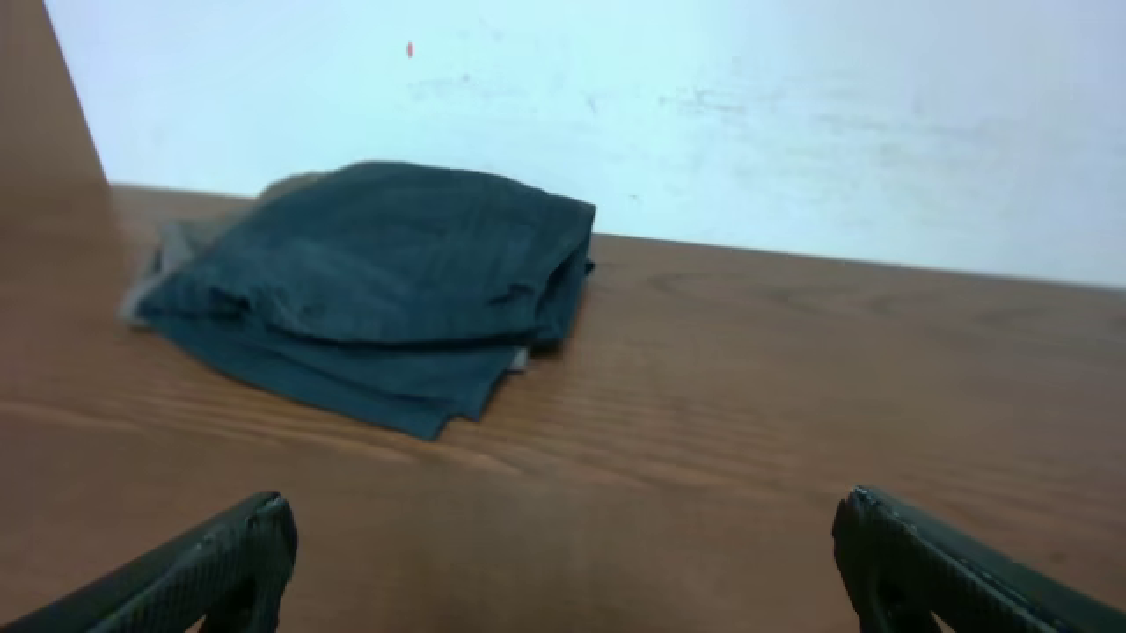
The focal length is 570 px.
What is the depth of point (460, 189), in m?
0.48
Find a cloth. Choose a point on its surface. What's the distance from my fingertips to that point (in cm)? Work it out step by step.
Where the fingertips would meet: pixel (562, 519), depth ≈ 9.5 cm
Cloth: pixel (370, 296), depth ≈ 36.5 cm
Ahead = object depth − fingertip depth = 36.5 − 9.5 = 27.0 cm
Right of the fingertips ≈ -12.5 cm
Down from the fingertips ≈ -4.7 cm
Distance = √(ahead² + right² + down²) = √(27.0² + (-12.5)² + (-4.7)²) = 30.1 cm
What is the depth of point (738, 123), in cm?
52.9
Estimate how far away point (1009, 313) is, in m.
0.52
